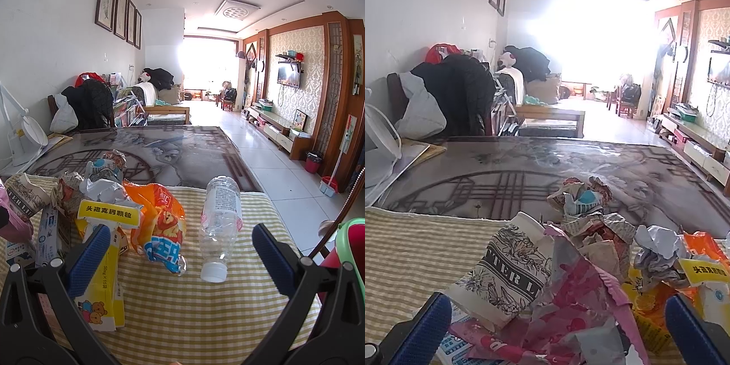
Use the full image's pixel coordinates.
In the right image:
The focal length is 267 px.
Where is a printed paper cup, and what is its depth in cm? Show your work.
Position in the image: (507, 273)
Edge pixels: (471, 316), (545, 233)
Size in pixels = √((545 - 471)² + (316 - 233)²) = 111 px
Physical size ≈ 6.8 cm
Depth = focal length · physical size / size in pixels = 267 · 6.8 / 111 = 16.4 cm
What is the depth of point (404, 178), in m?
0.457
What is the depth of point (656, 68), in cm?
416.1
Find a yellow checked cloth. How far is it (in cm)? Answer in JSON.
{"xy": [377, 260], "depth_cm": 27.3}
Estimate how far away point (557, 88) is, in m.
3.199
